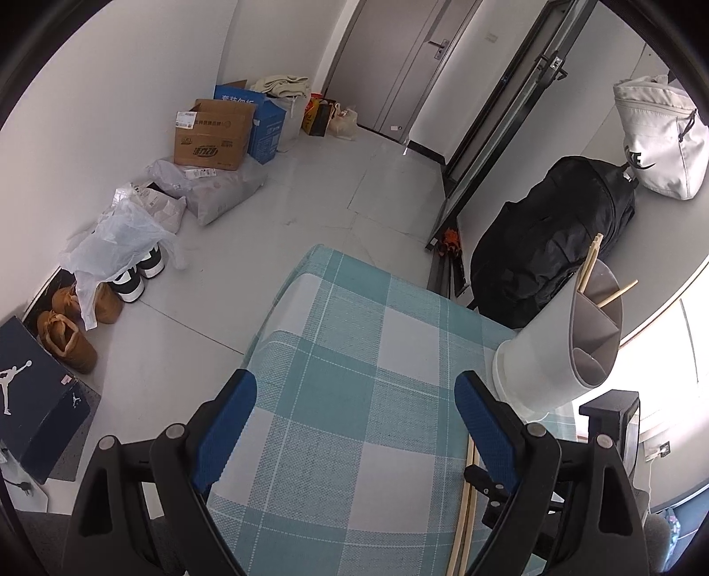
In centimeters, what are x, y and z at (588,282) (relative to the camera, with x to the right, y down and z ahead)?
(26.2, -2.3, 22.0)

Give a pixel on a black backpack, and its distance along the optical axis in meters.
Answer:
(550, 248), 0.405 meters

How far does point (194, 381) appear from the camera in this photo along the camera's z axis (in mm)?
536

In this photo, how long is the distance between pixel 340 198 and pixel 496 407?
1.206 m

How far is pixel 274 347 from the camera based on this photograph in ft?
0.710

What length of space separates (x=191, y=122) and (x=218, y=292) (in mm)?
593

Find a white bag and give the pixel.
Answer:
[660, 142]

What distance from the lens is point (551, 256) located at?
0.407 metres

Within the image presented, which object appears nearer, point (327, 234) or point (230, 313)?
point (230, 313)

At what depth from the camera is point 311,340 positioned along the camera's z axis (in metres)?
0.233

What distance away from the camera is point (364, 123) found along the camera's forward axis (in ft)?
6.666

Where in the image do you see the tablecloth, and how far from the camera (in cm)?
(355, 355), 24.1 cm

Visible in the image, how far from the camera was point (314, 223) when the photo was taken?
3.282 feet

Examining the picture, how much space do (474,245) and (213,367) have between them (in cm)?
101.7

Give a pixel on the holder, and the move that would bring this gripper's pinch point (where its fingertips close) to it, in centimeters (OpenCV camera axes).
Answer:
[545, 359], offset (18.7, 2.0, 8.3)

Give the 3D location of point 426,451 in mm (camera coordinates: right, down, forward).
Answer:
(64, 130, 208)

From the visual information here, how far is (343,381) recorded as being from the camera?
0.221m

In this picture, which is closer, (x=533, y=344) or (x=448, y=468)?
(x=448, y=468)

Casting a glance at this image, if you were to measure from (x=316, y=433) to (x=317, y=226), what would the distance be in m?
0.901

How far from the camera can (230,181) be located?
0.808 meters

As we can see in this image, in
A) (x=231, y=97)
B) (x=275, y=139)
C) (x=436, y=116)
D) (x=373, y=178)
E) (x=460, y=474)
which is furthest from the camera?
(x=436, y=116)
